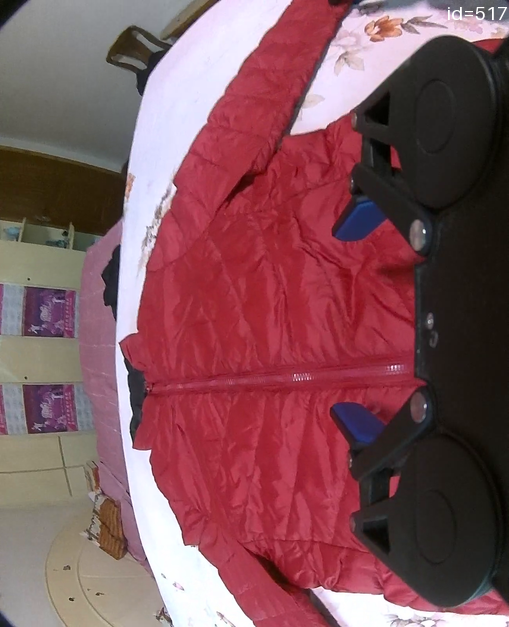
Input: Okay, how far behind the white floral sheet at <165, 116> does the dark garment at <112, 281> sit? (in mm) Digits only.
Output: 570
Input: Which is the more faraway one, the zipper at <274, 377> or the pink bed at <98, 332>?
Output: pink bed
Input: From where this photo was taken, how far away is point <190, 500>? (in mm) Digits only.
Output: 322
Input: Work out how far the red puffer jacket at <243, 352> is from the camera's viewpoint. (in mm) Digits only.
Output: 281
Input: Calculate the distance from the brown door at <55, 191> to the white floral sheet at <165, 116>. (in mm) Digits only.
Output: 2736
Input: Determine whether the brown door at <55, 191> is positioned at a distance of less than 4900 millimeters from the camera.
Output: yes
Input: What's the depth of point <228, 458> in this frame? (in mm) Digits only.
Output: 283
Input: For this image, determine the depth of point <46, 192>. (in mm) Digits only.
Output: 2170
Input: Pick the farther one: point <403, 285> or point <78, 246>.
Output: point <78, 246>
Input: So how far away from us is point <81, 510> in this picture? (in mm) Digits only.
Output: 1556
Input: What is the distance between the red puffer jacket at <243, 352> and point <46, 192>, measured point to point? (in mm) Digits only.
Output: 3167
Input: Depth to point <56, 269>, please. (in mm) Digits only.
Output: 1954
